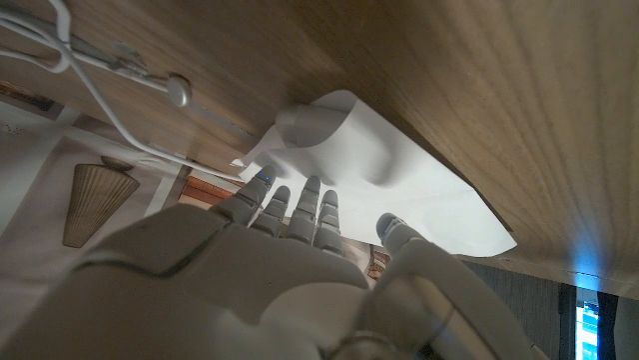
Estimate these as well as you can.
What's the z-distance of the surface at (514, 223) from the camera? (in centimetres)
22.9 cm
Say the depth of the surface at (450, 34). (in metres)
0.073 m
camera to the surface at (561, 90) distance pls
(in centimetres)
8.0 cm
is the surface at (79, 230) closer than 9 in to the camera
No
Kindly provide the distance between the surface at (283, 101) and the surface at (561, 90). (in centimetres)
12.9 cm
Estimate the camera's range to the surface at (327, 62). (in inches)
3.9 in
